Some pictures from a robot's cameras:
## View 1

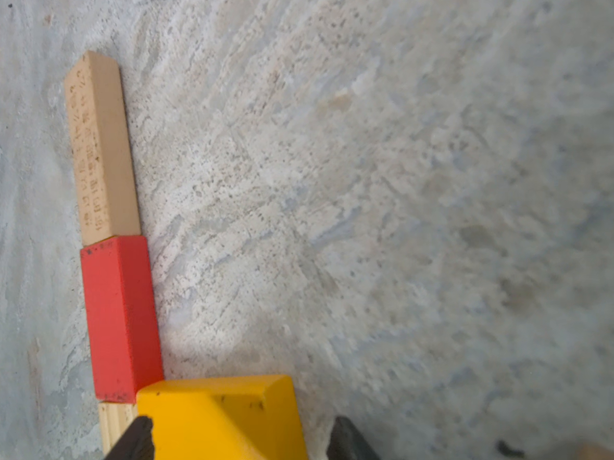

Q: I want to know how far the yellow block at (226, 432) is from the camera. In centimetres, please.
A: About 9.9 cm.
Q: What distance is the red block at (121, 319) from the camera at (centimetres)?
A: It's roughly 12.2 cm from the lens.
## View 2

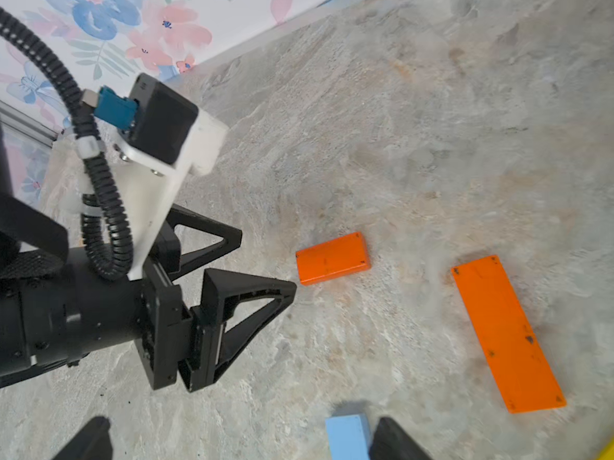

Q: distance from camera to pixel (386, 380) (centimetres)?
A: It's about 28.1 cm away.
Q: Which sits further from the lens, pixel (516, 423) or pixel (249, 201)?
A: Pixel (249, 201) lies farther out.
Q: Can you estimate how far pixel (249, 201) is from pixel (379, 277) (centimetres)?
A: roughly 16.3 cm
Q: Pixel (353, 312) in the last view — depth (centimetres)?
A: 30.6 cm from the camera.
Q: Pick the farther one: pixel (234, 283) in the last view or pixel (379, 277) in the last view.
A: Pixel (379, 277) in the last view is more distant.
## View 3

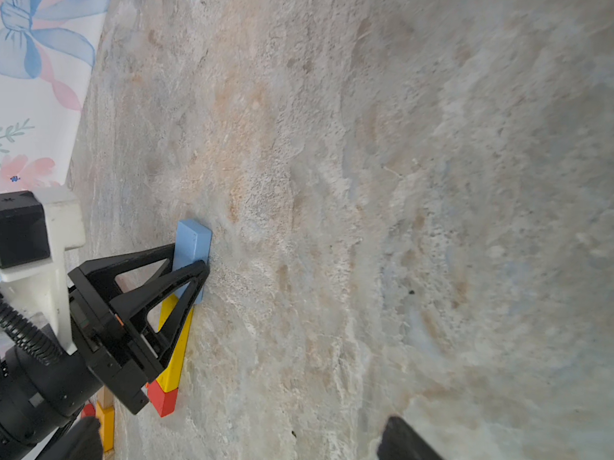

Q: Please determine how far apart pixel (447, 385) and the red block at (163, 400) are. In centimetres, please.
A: About 26.0 cm.
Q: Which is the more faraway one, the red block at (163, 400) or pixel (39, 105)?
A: Pixel (39, 105) is the farther one.
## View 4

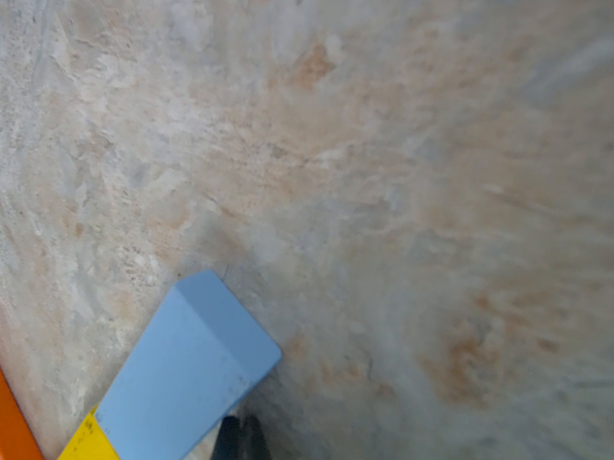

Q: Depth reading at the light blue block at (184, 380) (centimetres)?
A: Depth: 8.2 cm.
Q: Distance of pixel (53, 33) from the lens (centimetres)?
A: 10.2 cm from the camera.
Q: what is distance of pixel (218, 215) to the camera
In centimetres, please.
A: 9.0 cm.
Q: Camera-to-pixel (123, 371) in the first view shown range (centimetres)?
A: Around 12.1 cm.
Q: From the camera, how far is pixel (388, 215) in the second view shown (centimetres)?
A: I'd say 31.9 cm.
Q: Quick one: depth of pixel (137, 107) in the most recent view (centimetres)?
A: Maybe 9.4 cm.
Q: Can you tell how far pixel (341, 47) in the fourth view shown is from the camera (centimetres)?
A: 7.3 cm from the camera.
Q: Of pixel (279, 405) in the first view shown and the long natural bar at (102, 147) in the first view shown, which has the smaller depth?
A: That's pixel (279, 405) in the first view shown.
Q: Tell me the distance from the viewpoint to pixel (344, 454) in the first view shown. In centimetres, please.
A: Its depth is about 8.6 cm.
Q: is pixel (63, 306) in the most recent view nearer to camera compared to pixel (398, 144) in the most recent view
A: no
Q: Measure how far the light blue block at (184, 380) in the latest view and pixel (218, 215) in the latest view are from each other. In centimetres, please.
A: Estimated: 4.0 cm.
